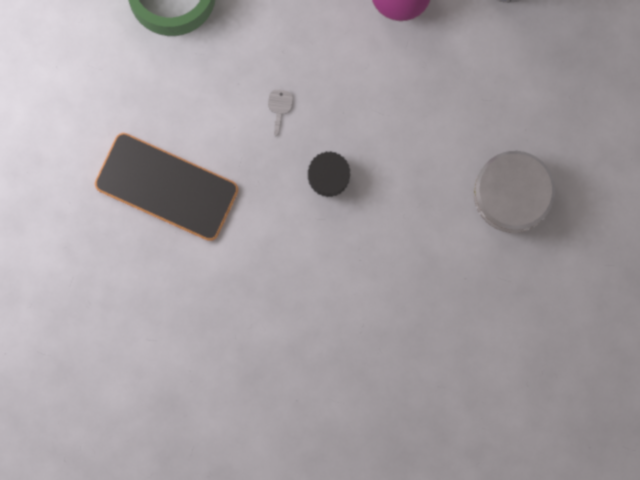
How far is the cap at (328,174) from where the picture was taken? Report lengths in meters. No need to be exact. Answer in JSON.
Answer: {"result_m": 2.3}
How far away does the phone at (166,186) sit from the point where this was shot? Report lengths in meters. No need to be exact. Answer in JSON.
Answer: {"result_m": 2.3}
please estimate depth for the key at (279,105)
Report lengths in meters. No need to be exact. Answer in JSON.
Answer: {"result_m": 2.4}
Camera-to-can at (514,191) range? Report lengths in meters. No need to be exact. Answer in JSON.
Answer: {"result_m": 2.3}
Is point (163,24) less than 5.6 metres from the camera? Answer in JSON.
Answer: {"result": true}
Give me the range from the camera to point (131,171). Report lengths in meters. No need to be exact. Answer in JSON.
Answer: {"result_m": 2.3}
